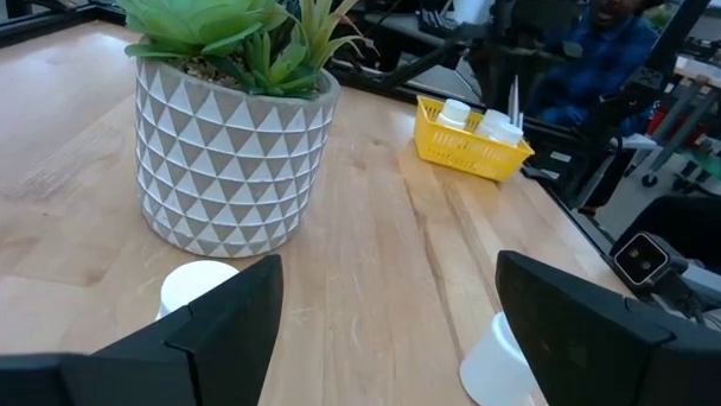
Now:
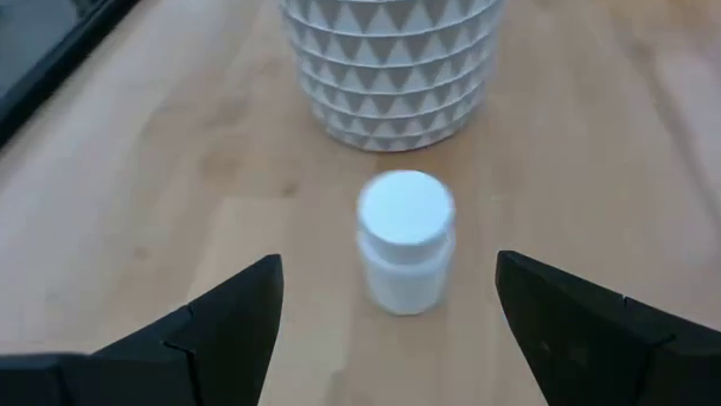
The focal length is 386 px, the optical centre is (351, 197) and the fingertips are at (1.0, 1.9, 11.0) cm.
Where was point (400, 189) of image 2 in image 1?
[205, 273]
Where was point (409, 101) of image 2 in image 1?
[236, 212]
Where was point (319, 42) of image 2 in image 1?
[163, 143]
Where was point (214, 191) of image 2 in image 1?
out of view
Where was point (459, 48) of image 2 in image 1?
[284, 177]
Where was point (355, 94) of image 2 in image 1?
[187, 195]
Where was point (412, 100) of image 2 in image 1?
[238, 211]
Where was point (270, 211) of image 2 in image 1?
[62, 296]
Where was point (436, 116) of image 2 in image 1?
[259, 230]
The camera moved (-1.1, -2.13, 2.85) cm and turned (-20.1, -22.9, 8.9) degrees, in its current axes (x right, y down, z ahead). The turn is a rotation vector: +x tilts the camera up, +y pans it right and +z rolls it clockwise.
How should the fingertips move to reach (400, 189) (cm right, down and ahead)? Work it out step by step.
In image 1: (205, 273)
Lens distortion: small
Without the rotation = (205, 273) rotated by (20.1, 22.9, -8.9) degrees = (369, 143)
Parallax in y = 143 - 189 = -46 px
Pixels from centre = 143 - 197 = -54 px
Depth = (focal length * move down - pixels from centre * move ahead) / parallax = (386 * (-2.13) - (-54) * 2.85) / (-46) = (-822.18 - (-153.9)) / (-46) = -668.28 / (-46) = 14.5 cm
Right of the camera = (x - centre x) * depth / focal length = (400 - 351) * 14.5 / 386 = 1.8 cm
Down from the camera = (y - centre y) * depth / focal length = (189 - 197) * 14.5 / 386 = -0.3 cm
From the fingertips = (right, down, depth) - fingertips = (1.8, -0.3, 14.5) - (1.0, 1.9, 11.0) = (0.8, -2.2, 3.5) cm
Between the fingers? no
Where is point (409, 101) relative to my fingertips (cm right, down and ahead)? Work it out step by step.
In image 1: (236, 212)
Lens distortion: small
Without the rotation = (236, 212) rotated by (20.1, 22.9, -8.9) degrees = (386, 79)
Parallax in x = 386 - 409 = -23 px
Pixels from centre = 386 - 351 = 35 px
Depth = (focal length * move right - pixels from centre * move ahead) / parallax = (386 * (-1.1) - 35 * 2.85) / (-23) = (-424.6 - 99.75) / (-23) = -524.35 / (-23) = 22.8 cm
Right of the camera = (x - centre x) * depth / focal length = (409 - 351) * 22.8 / 386 = 3.4 cm
Down from the camera = (y - centre y) * depth / focal length = (101 - 197) * 22.8 / 386 = -5.7 cm
From the fingertips = (right, down, depth) - fingertips = (3.4, -5.7, 22.8) - (1.0, 1.9, 11.0) = (2.4, -7.6, 11.8) cm
Between the fingers? no
